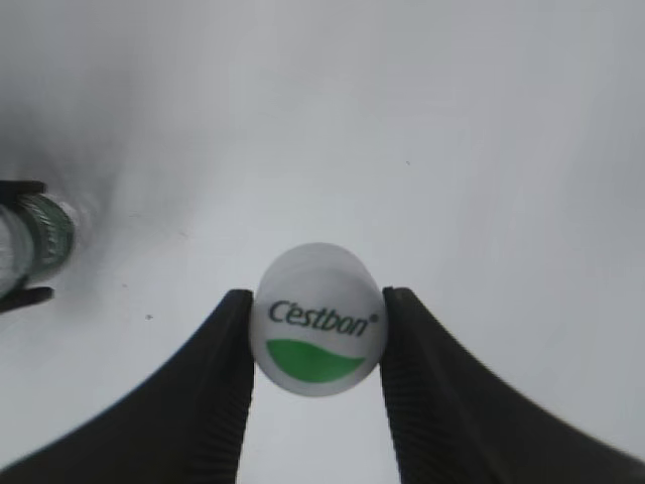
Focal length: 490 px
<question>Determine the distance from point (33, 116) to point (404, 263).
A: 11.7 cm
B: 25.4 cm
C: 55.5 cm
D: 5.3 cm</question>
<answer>B</answer>
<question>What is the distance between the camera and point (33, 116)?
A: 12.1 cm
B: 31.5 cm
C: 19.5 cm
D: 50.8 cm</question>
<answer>B</answer>
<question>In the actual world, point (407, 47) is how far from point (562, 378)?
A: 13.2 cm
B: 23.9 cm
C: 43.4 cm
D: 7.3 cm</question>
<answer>B</answer>
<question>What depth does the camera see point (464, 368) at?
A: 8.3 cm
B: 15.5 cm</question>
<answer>A</answer>
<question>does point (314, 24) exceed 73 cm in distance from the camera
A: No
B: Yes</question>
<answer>A</answer>
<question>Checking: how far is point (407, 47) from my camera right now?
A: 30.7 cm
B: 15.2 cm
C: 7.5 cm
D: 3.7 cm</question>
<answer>A</answer>
